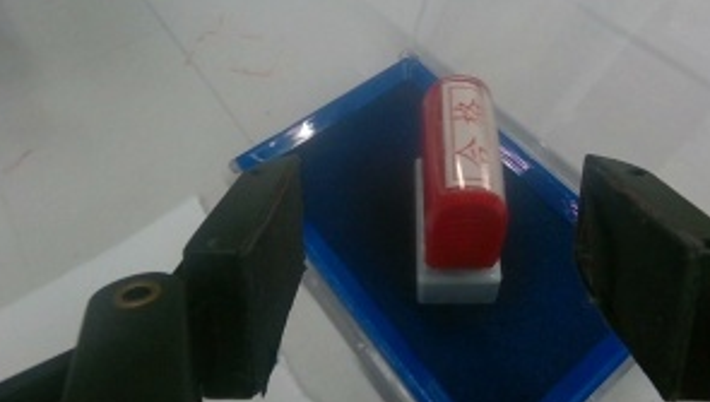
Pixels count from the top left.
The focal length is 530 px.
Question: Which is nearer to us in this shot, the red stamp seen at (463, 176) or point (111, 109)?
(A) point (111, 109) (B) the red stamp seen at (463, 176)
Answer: B

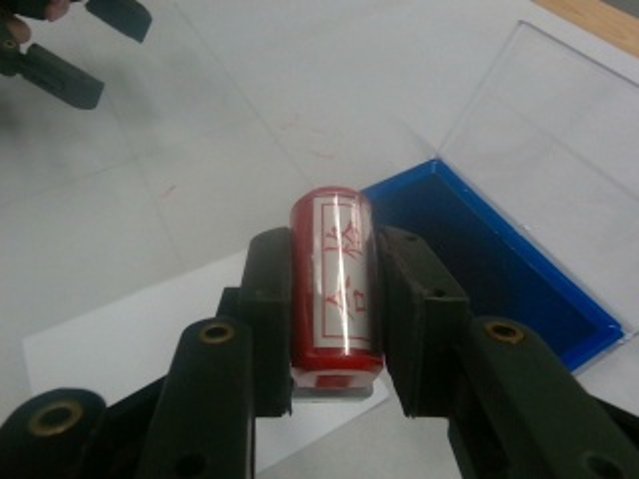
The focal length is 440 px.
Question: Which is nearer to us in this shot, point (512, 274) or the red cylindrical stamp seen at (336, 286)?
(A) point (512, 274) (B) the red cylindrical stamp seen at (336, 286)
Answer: B

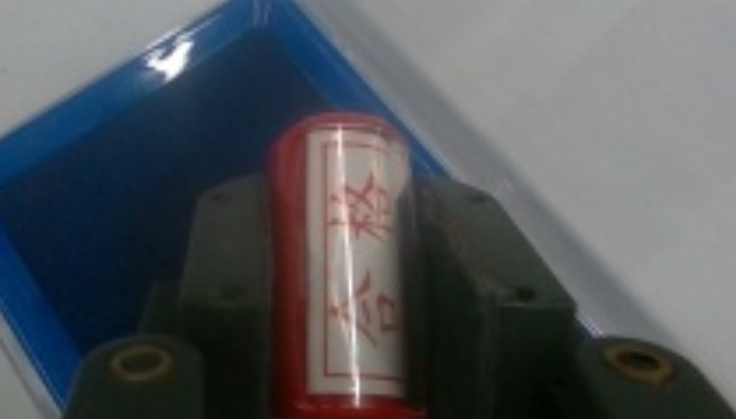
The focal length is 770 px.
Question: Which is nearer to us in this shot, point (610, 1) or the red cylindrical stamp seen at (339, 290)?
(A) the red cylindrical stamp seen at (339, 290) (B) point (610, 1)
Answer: A

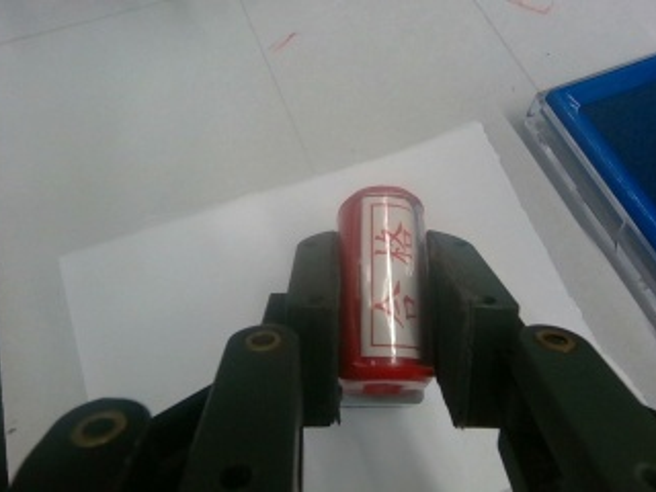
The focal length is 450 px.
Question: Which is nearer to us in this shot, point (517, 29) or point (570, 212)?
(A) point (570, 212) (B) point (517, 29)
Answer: A

